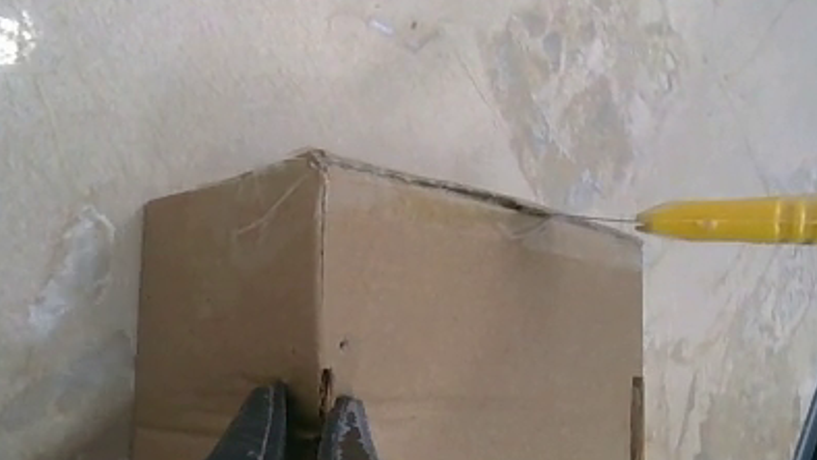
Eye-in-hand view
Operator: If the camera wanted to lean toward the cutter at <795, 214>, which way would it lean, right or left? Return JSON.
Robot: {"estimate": "right"}
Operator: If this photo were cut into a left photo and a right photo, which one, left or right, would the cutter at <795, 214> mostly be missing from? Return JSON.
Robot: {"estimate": "left"}
